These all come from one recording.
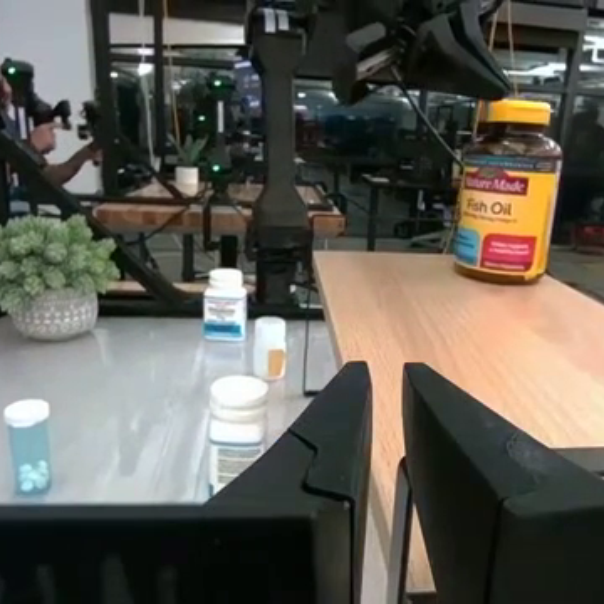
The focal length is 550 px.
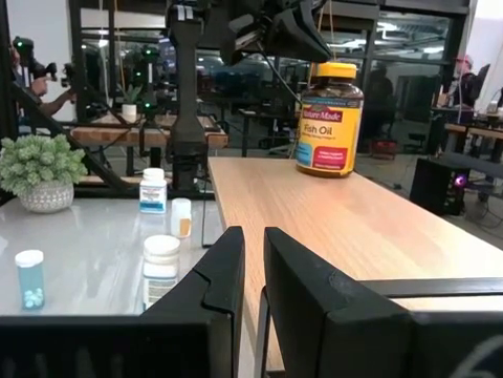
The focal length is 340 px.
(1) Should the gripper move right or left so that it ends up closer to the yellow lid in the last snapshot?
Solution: Right.
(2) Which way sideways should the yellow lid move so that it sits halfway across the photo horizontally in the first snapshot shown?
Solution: Left.
